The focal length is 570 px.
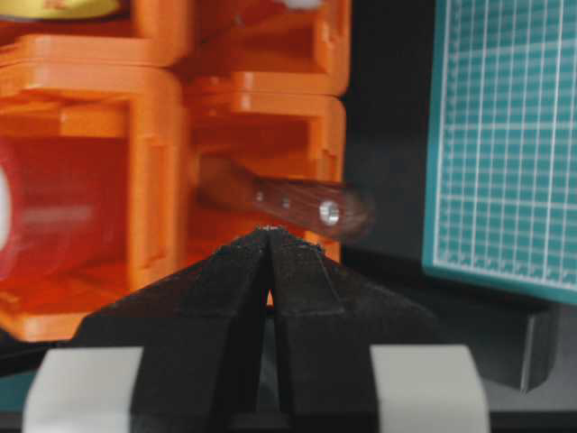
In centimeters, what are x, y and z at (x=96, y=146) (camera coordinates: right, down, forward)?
(-8.1, -3.0, 25.5)

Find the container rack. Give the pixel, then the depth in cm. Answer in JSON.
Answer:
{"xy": [262, 90], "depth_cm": 28.0}

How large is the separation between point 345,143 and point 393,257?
0.104 meters

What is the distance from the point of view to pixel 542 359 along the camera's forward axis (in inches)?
14.42

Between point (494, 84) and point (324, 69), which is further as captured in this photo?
point (494, 84)

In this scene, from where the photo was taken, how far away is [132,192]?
0.224m

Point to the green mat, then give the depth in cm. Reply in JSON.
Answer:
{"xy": [505, 135], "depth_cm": 38.0}

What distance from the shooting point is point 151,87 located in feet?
0.726

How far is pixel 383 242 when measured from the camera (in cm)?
45.9

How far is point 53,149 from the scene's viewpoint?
0.800ft

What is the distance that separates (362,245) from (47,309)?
0.293m

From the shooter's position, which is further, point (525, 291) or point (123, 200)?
point (525, 291)

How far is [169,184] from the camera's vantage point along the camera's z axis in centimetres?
23.1

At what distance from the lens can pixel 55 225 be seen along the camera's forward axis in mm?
238

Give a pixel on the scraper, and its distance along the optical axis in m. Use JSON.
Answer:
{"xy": [293, 204], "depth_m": 0.283}

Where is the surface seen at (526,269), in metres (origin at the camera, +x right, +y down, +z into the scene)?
(0.162, 0.037, 0.373)

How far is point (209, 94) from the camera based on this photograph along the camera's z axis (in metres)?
0.301

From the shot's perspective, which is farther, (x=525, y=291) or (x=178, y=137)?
(x=525, y=291)

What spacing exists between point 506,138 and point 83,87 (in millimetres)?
278

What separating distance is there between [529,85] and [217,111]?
0.678 feet
